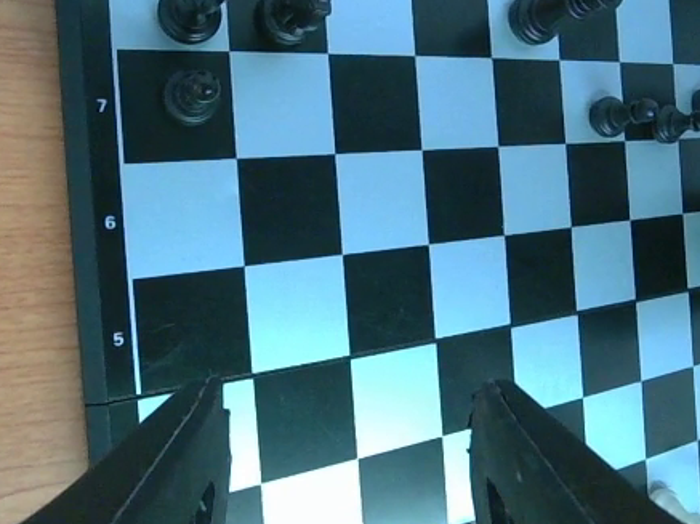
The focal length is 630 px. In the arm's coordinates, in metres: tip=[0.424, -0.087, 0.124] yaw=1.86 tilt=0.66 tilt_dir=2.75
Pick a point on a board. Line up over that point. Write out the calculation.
Board: pixel (399, 221)
Where the gripper would land: (209, 331)
Offset right in the picture ≈ 0.061 m
Offset up in the picture ≈ 0.031 m
Picture right, in the arm's axes = (cos(yaw), sin(yaw)) = (cos(1.86), sin(1.86)) = (-0.285, 0.958)
Picture up, in the arm's axes = (-sin(yaw), cos(yaw)) = (-0.958, -0.285)
Move = offset right × picture right + offset up × picture up = 0.061 × (-0.285, 0.958) + 0.031 × (-0.958, -0.285) = (-0.047, 0.050) m
Target = tip + move = (0.424, -0.087) + (-0.047, 0.050) = (0.377, -0.037) m
Distance to move = √((-0.047)² + 0.050²) = 0.069 m
Lined up before moving (within 0.02 m)? 0.069 ≥ 0.02, so no
